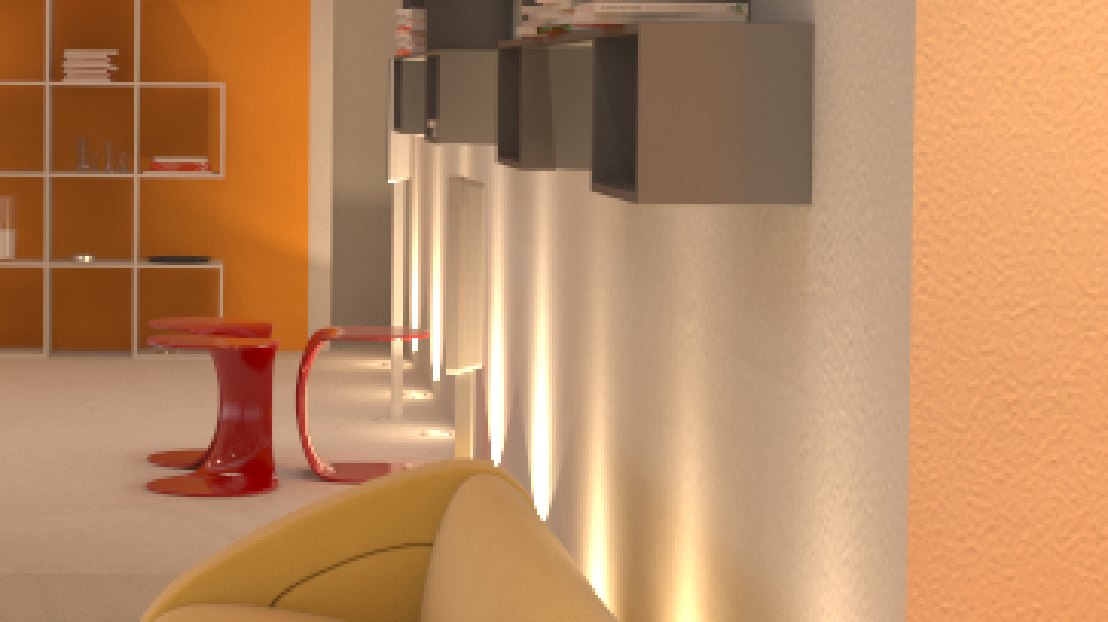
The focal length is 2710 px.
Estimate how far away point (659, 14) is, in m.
4.122
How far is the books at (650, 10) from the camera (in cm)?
414.2
